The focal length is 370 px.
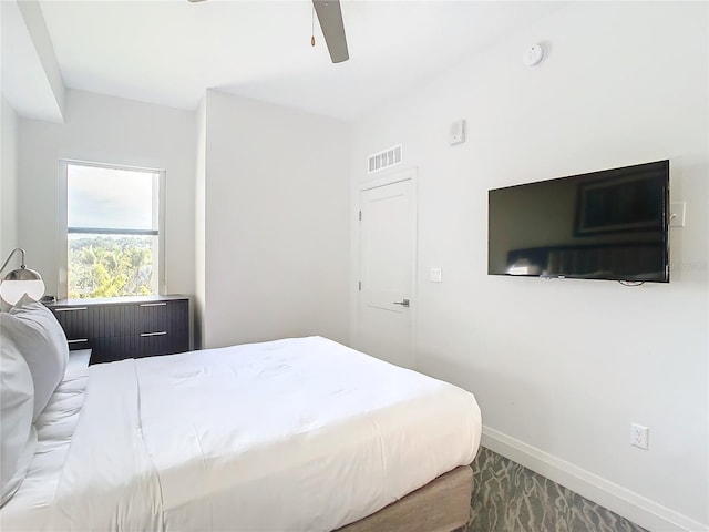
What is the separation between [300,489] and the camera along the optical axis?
123cm

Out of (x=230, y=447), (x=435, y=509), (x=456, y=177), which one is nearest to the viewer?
(x=230, y=447)

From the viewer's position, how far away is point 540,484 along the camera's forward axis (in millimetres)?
2160

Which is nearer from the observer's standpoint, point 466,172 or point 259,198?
point 466,172

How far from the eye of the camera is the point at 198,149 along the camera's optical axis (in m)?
3.68

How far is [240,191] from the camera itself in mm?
3512

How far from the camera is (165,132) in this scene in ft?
12.1

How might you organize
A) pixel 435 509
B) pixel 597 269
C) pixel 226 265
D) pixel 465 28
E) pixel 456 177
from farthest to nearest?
pixel 226 265, pixel 456 177, pixel 465 28, pixel 597 269, pixel 435 509

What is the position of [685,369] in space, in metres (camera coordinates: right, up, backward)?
(1.55, -0.49, -1.73)

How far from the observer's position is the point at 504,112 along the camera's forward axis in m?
2.51

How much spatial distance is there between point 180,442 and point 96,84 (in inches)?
132

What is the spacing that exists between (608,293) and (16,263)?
4166 millimetres

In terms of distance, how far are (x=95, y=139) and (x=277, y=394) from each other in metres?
3.15

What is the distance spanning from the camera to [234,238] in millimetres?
3484

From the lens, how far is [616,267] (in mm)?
1820

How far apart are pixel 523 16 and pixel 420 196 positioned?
1385 mm

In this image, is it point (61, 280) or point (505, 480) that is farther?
point (61, 280)

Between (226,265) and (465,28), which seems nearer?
(465,28)

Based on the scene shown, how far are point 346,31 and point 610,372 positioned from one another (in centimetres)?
260

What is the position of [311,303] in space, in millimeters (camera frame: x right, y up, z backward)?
(-453, -394, -3916)

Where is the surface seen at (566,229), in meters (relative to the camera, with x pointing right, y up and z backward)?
(1.17, 0.20, -2.04)

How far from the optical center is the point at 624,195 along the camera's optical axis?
1.78 metres

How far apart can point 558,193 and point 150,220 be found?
3.62 m
